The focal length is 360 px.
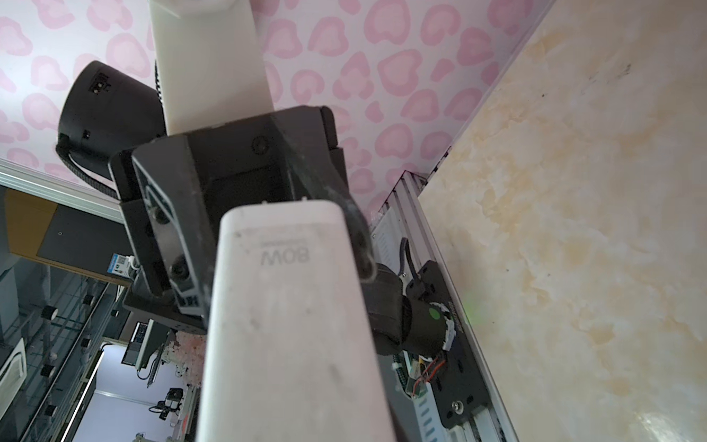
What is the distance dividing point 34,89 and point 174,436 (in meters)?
3.186

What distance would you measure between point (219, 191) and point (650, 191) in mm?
352

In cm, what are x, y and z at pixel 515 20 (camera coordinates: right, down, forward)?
(24.3, -29.0, 58.6)

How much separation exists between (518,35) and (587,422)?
512 mm

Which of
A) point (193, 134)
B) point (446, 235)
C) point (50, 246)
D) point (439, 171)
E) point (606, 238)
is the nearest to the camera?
point (193, 134)

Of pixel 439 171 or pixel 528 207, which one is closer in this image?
pixel 528 207

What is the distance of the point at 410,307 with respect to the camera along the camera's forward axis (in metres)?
0.456

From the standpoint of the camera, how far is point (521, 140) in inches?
18.77

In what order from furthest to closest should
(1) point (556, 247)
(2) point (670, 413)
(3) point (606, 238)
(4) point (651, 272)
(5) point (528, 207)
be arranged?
(5) point (528, 207) → (1) point (556, 247) → (3) point (606, 238) → (4) point (651, 272) → (2) point (670, 413)

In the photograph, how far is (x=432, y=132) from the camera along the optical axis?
68.1cm

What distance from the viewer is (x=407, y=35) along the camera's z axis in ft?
1.895

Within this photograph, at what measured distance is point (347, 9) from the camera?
543 millimetres

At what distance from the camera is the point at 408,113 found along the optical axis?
25.74 inches

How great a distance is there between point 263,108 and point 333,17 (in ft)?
1.523

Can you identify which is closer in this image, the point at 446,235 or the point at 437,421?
the point at 437,421

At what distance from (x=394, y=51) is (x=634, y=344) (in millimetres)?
467

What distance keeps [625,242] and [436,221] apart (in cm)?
26.3

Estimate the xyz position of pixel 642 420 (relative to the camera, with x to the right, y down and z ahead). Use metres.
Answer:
(0.202, 0.132, 0.293)

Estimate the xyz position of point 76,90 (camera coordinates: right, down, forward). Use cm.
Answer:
(-15.6, -6.9, 17.7)

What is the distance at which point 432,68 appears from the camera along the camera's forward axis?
613 mm

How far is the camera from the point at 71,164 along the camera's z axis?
0.730ft

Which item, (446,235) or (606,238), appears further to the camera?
(446,235)

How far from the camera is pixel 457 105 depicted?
25.81 inches
